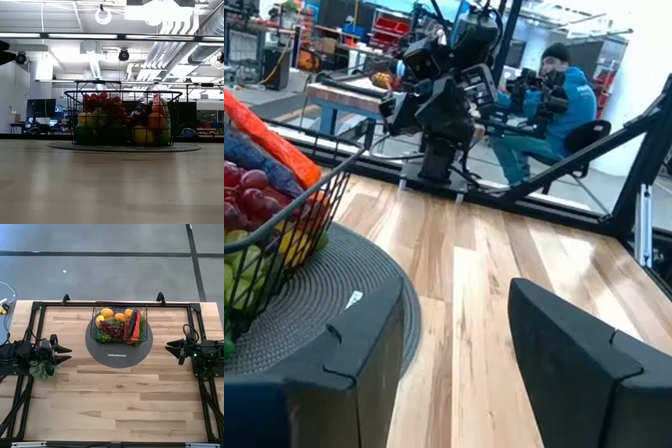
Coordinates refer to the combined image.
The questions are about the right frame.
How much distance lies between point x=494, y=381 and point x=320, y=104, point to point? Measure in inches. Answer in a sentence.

As the crow flies, point x=494, y=381 to point x=320, y=104 is 63.8 in.

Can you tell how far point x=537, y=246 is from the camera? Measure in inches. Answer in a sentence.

Point x=537, y=246 is at a depth of 25.2 in.

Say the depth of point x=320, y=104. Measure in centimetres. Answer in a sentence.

Along the camera's viewing axis, point x=320, y=104 is 170.4 cm out.

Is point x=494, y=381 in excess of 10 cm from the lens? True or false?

true

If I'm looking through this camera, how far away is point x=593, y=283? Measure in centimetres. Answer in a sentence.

The depth of point x=593, y=283 is 57.1 cm.

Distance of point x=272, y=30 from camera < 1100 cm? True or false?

true

